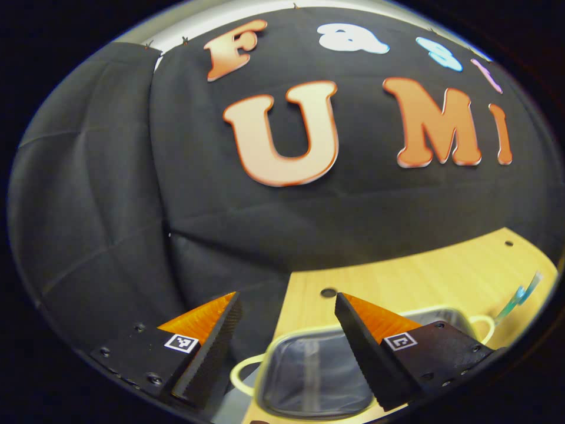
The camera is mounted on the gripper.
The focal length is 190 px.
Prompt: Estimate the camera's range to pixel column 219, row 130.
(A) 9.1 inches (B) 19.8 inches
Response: B

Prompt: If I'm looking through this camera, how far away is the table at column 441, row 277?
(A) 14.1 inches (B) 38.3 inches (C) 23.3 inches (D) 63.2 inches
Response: A

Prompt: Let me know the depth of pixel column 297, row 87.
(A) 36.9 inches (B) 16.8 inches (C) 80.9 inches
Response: B

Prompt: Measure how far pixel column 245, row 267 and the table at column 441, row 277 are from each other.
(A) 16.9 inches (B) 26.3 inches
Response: B

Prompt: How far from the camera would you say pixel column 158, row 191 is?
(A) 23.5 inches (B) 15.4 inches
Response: A

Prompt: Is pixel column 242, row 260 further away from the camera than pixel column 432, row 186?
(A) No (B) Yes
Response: B

